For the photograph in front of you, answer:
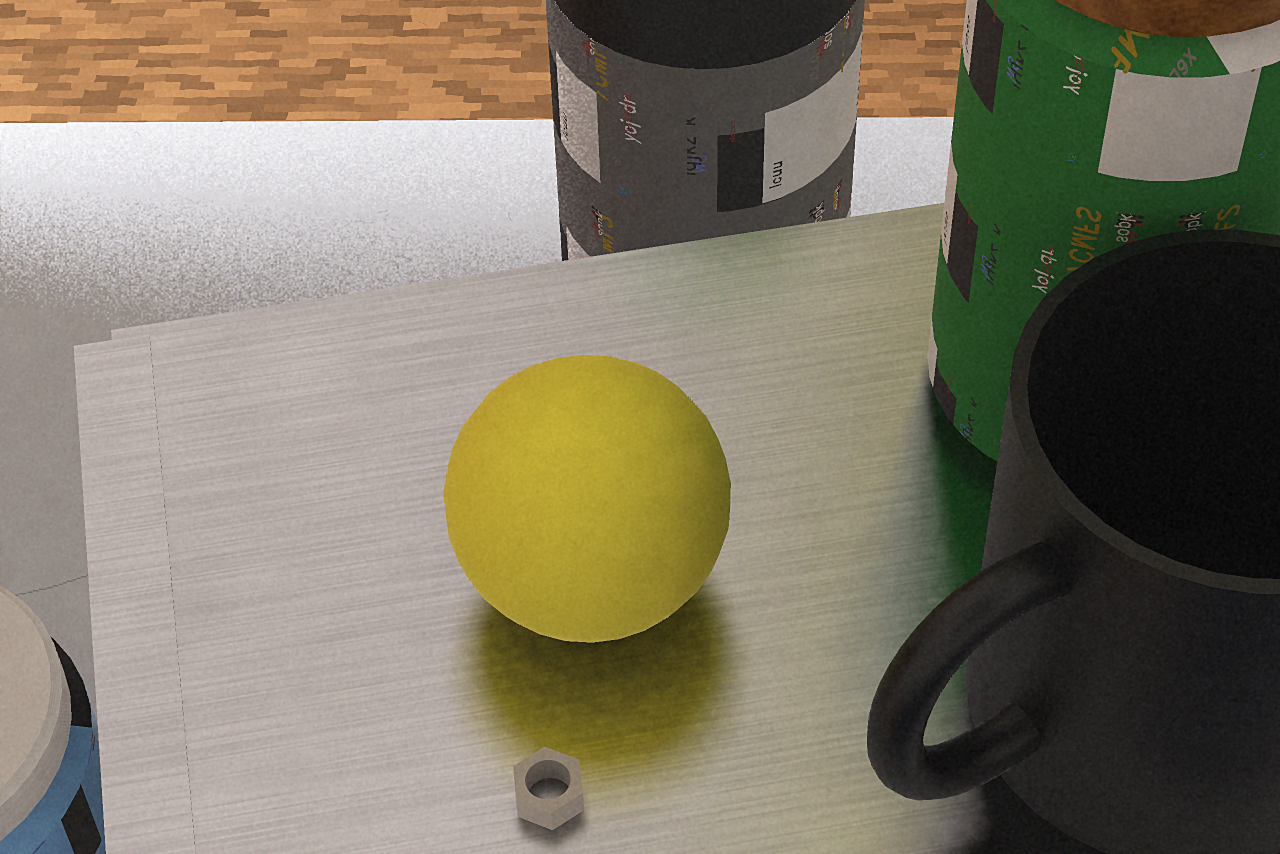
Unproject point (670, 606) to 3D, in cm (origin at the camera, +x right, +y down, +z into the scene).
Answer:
(0.6, 3.5, 48.4)

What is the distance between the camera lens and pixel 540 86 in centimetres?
183.8

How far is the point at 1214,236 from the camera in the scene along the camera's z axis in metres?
0.450

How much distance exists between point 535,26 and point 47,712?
1.377 metres

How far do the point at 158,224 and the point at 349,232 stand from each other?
0.211ft

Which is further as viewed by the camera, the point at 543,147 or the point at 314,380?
the point at 543,147

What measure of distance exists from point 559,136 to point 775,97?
7.6 centimetres

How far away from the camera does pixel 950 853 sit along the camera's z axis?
47.5 centimetres

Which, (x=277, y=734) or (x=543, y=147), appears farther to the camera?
(x=543, y=147)

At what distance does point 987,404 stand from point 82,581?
13.10 inches

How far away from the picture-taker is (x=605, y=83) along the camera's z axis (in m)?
0.669

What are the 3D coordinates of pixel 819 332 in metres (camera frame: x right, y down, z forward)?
(0.040, -0.021, 0.557)

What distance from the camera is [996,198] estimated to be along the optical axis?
1.553ft

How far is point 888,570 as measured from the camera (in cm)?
51.6

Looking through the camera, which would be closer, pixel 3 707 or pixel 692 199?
pixel 3 707

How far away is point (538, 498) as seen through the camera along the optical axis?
1.531 ft

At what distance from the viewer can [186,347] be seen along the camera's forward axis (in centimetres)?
55.8
